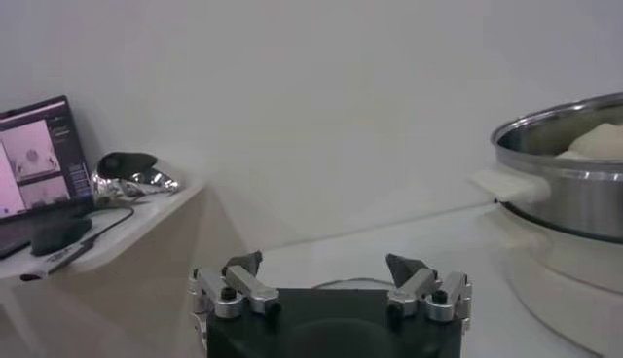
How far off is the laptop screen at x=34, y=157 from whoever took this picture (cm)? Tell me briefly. Somewhere near 71.7 cm.
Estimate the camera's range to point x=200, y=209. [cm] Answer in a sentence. It's 75.4 cm away.
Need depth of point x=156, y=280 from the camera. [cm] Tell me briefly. About 82.3 cm.
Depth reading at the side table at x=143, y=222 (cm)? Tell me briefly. 51.6 cm.
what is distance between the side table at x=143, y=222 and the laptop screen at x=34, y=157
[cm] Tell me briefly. Roughly 42.6 cm in a straight line.
